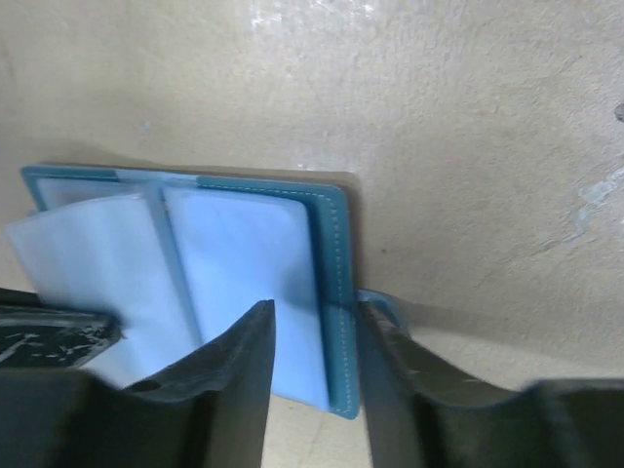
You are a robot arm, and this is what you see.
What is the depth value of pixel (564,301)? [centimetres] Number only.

12.3

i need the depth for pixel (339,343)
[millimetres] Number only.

164

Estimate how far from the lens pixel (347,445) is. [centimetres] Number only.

19.7

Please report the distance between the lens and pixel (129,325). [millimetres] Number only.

189

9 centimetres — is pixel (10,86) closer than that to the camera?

No.

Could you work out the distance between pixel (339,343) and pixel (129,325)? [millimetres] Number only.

95

